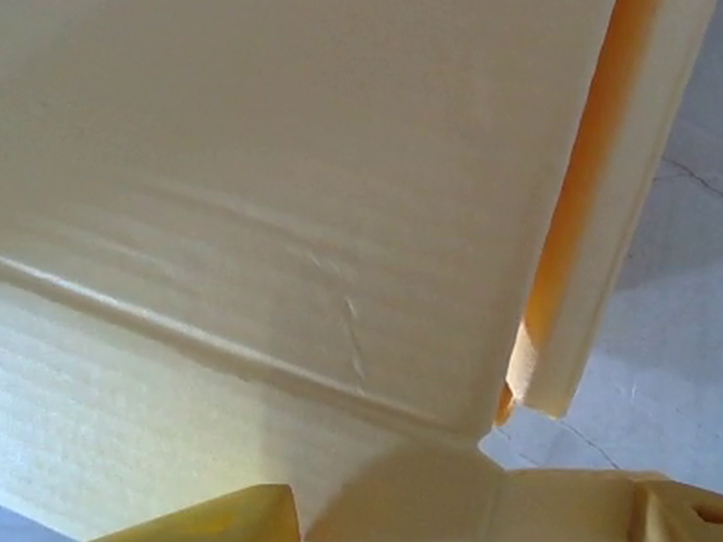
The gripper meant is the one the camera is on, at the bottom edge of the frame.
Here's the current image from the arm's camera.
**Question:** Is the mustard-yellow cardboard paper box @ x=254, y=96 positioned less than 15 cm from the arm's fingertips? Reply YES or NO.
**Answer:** YES

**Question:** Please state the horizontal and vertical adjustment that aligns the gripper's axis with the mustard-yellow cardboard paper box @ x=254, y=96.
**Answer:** left: 2.6 cm, then up: 5.1 cm

